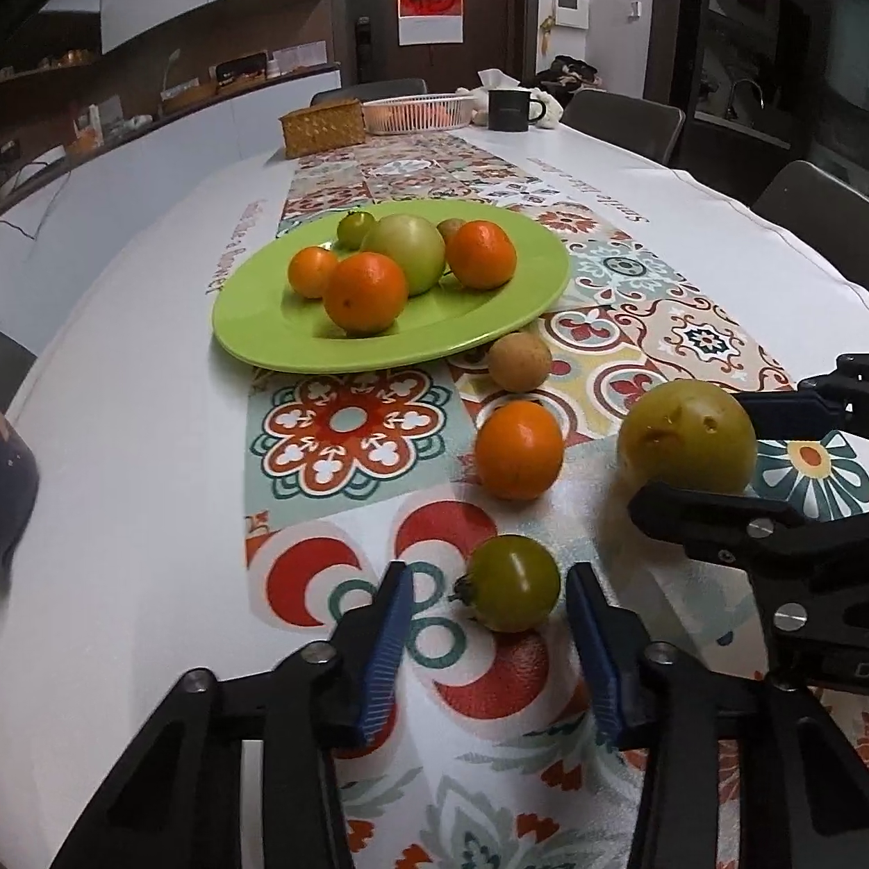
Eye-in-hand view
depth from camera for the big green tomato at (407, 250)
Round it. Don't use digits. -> twenty centimetres
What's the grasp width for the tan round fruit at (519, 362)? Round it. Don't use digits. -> three centimetres
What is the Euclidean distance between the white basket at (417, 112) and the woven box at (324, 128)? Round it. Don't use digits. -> nineteen centimetres
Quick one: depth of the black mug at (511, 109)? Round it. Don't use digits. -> sixty-three centimetres
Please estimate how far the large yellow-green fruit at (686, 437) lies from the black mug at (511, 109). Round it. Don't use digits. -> eighty-six centimetres
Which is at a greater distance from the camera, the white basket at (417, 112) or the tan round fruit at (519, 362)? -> the white basket
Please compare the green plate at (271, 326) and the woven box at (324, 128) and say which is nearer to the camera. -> the green plate
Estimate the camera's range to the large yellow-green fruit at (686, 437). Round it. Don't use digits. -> twelve centimetres
